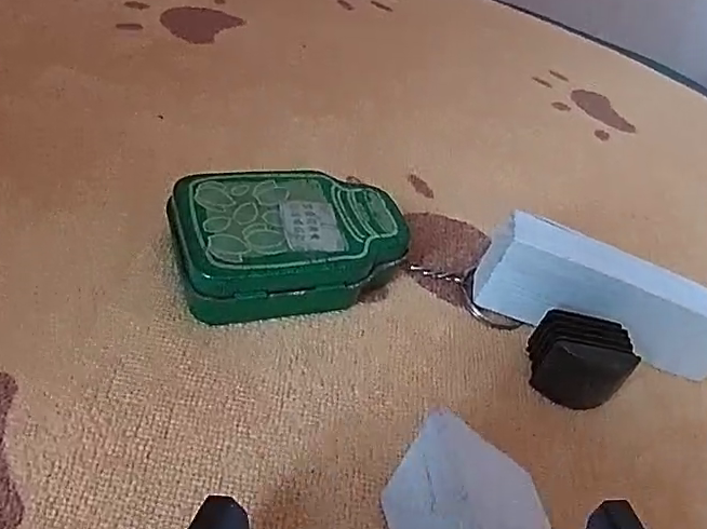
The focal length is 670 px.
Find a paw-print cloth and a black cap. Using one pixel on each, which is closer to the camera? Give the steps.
Paw-print cloth: pixel (89, 361), depth ≈ 14.7 cm
Black cap: pixel (578, 361), depth ≈ 17.9 cm
Compare the depths: 14.7 < 17.9
Closer to the camera: paw-print cloth
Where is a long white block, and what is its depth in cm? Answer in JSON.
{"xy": [611, 280], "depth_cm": 19.1}
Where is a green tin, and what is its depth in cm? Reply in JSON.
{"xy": [283, 247], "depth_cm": 16.8}
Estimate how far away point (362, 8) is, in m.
0.343
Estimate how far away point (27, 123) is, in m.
0.195
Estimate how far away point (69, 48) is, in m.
0.233
